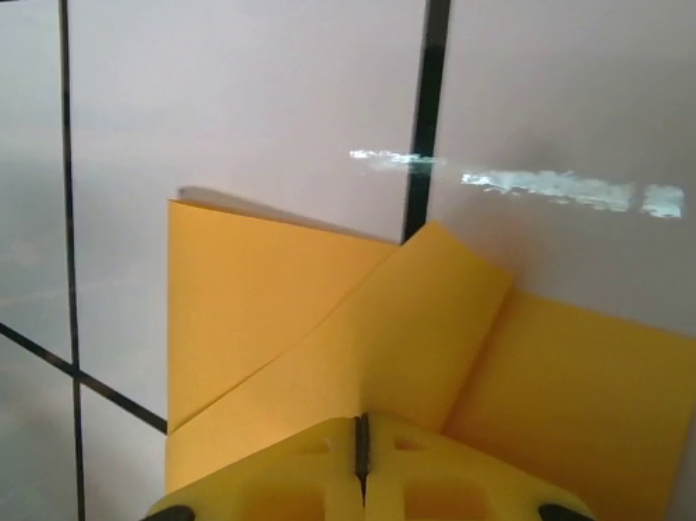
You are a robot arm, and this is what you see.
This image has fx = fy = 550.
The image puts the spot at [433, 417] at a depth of 8.4 cm.
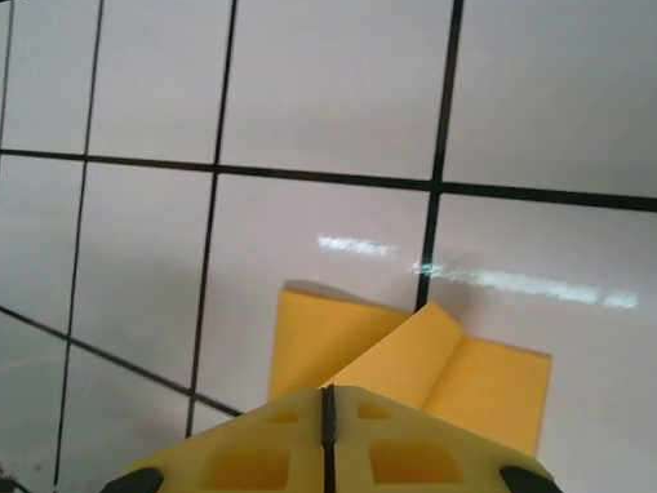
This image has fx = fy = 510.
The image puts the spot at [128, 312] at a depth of 25.0 cm.
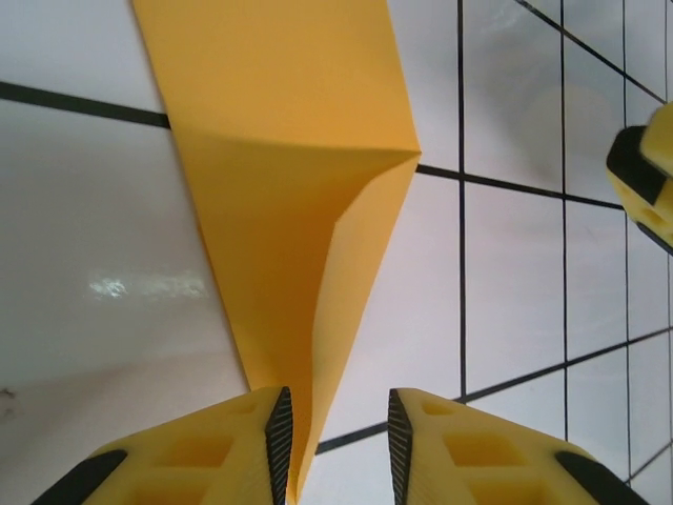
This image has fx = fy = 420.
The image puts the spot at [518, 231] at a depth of 21.5 cm.
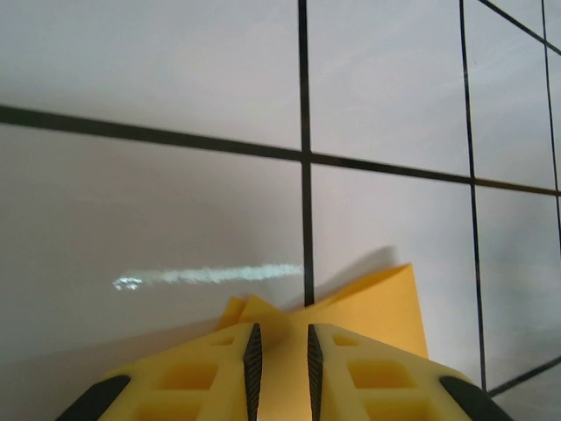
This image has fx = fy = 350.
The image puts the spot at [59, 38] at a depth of 7.7 cm.
